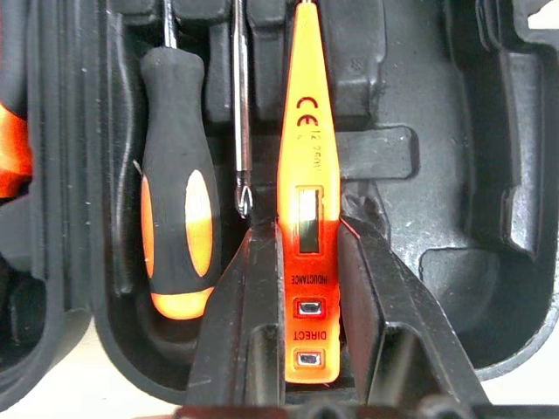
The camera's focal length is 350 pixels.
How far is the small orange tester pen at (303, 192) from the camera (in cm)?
9.2
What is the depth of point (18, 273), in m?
0.108
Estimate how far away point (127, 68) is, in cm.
10.3
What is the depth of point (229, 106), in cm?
10.6
